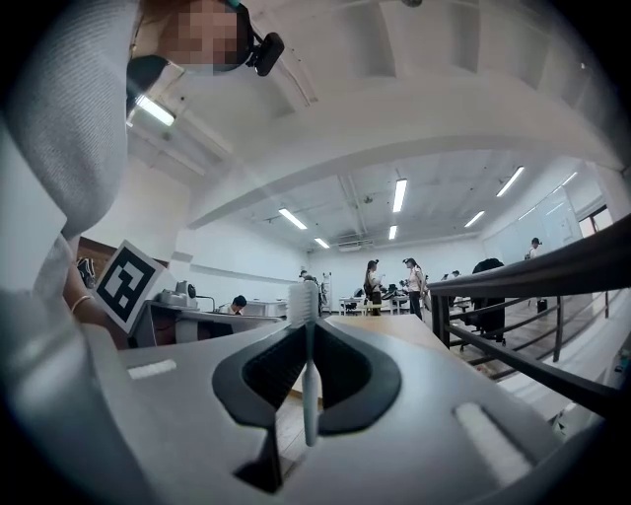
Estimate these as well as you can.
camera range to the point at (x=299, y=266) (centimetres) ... 552
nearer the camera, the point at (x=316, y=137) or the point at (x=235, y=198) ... point at (x=316, y=137)
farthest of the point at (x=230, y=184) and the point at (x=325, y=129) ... point at (x=230, y=184)
